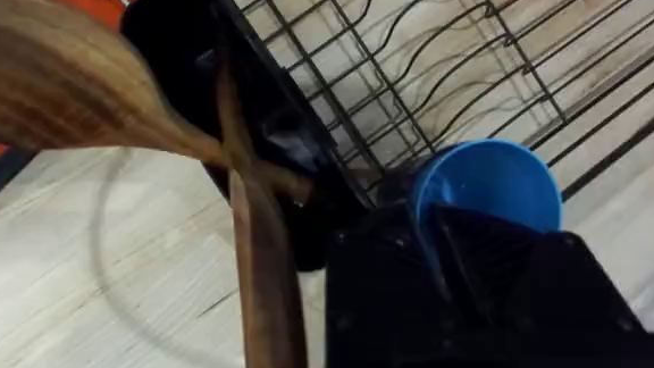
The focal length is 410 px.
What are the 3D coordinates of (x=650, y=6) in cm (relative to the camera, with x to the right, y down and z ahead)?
(29.2, -16.1, 37.5)

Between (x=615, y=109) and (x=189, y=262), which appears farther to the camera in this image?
(x=615, y=109)

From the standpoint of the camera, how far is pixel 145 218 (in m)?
0.312

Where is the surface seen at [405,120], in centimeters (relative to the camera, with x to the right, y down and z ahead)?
(6.5, -5.2, 34.0)

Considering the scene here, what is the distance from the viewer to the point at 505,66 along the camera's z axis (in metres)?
0.355

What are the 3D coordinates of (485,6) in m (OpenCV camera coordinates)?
(0.134, -0.150, 0.351)

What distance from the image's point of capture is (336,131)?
0.332 metres

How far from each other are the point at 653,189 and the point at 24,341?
21.07 inches

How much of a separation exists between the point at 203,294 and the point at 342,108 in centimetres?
18.1

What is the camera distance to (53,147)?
15.8 cm

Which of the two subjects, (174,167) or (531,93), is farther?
(531,93)

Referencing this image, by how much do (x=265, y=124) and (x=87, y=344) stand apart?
0.684ft

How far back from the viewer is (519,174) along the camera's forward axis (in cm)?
22.9

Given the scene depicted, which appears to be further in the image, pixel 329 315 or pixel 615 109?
pixel 615 109

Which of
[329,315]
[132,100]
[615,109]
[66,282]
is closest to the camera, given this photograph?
[329,315]

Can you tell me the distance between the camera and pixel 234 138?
189mm

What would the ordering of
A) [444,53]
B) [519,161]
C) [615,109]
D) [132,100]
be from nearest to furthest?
[132,100] < [519,161] < [444,53] < [615,109]

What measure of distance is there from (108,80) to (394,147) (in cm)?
23.6

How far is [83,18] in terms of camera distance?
0.115 metres

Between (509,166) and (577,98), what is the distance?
19.4 centimetres

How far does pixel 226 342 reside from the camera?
12.55 inches

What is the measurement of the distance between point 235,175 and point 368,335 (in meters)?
0.086

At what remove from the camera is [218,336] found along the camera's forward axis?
0.318 m
